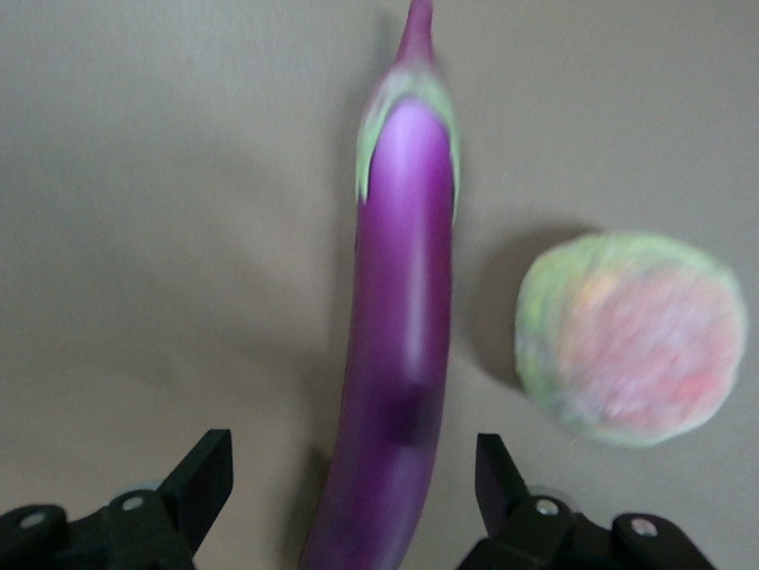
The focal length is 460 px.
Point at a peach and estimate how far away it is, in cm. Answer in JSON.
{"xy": [629, 340], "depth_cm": 13.7}
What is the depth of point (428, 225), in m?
0.15
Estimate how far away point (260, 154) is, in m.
0.18
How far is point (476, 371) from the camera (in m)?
0.20
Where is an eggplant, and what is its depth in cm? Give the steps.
Location: (400, 320)
Opposite edges: (354, 283), (450, 296)
Span in the image = √((450 - 354)² + (296 - 283)²) = 97 px
Real span ≈ 3.4 cm
Distance = focal length · real span / span in the image = 460 · 3.4 / 97 = 16.1 cm
